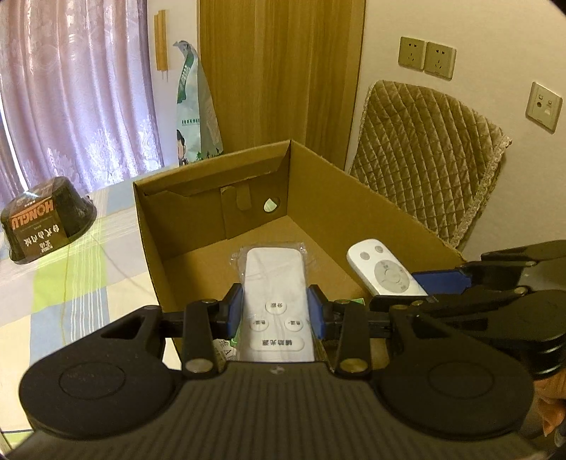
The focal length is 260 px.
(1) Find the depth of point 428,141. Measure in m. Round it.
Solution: about 0.55m
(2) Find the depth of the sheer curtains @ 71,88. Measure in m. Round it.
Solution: about 0.83m
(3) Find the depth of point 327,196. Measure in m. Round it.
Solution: about 0.31m
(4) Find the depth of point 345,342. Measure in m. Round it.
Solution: about 0.07m
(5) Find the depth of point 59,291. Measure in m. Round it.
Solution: about 0.28m
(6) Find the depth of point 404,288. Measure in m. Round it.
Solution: about 0.18m
